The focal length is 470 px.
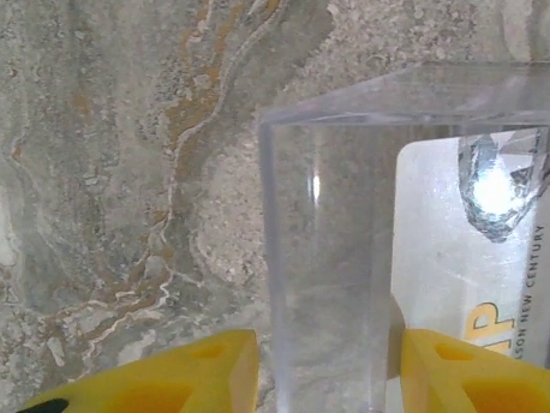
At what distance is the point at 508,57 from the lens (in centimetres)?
12.0

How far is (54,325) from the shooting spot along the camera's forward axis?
0.224 m

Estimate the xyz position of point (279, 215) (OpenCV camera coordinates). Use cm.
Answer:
(0.2, 0.3, 16.3)

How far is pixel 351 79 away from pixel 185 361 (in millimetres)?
93

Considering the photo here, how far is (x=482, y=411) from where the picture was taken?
7.0cm

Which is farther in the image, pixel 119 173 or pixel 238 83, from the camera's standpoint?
pixel 119 173

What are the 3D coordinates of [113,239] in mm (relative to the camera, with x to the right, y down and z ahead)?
(-63, 13, 192)

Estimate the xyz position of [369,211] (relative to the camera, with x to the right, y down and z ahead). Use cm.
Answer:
(3.1, 0.2, 15.1)

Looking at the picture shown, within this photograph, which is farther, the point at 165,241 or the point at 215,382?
the point at 165,241

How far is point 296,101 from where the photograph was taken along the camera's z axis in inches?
5.70

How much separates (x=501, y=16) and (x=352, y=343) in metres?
0.120

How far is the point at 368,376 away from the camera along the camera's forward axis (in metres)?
0.177

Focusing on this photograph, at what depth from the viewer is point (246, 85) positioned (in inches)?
5.85

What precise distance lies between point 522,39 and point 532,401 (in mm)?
93

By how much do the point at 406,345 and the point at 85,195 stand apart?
0.144m

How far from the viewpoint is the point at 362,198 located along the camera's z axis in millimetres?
150

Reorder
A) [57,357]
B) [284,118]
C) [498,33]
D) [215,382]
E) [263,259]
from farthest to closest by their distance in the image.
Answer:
[57,357] > [263,259] > [284,118] > [498,33] > [215,382]

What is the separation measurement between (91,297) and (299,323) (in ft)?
0.301

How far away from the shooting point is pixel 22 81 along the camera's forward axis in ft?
0.580

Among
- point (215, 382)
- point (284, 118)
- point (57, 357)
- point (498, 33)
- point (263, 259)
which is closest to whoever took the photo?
point (215, 382)

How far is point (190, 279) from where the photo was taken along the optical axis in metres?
0.187

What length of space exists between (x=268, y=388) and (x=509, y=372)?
142 millimetres
